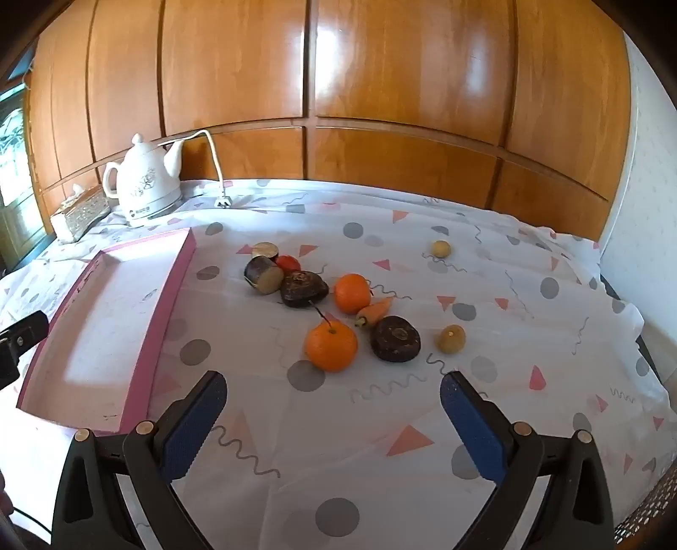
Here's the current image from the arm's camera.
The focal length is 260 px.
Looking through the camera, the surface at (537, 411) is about 6.2 inches away.
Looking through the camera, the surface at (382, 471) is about 5.3 inches away.
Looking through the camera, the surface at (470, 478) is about 4.9 inches away.
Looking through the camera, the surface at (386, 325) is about 8.3 inches away.
